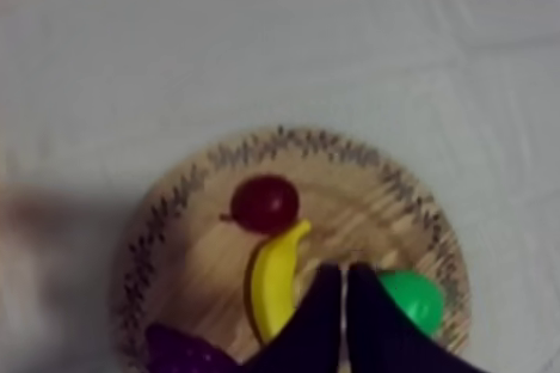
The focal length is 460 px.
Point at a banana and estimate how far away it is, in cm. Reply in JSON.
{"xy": [275, 263], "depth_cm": 36.6}
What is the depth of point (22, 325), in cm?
32.4
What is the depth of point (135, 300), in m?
0.353
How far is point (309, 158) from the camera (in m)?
0.415
